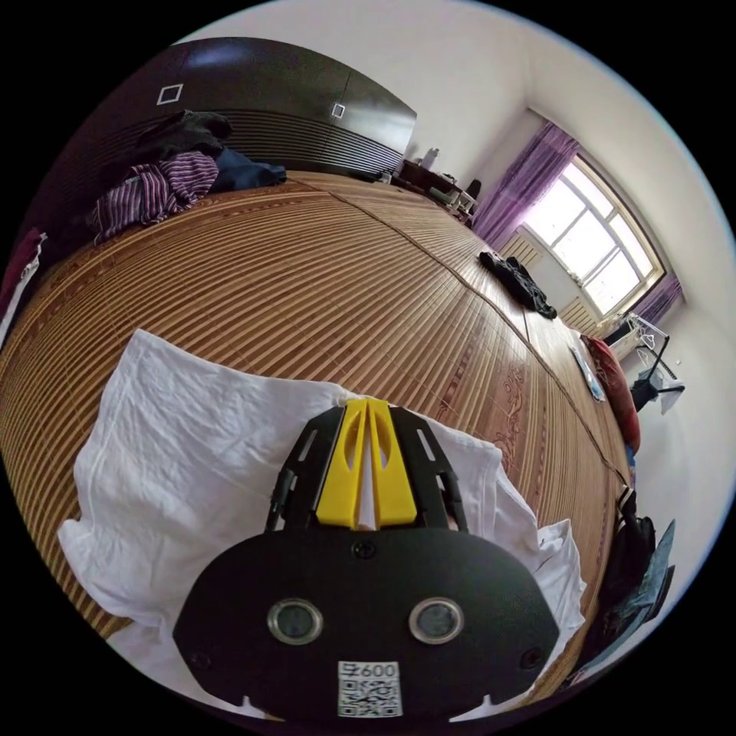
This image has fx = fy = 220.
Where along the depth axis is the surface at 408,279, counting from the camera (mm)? 274 mm
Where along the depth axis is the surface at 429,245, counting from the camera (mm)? 409 mm
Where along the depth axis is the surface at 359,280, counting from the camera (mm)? 226 mm
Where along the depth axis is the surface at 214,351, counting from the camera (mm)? 121 mm
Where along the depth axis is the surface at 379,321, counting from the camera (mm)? 200 mm
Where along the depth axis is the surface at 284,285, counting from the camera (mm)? 177 mm
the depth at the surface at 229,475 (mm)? 92 mm
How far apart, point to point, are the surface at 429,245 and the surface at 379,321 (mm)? 335 mm
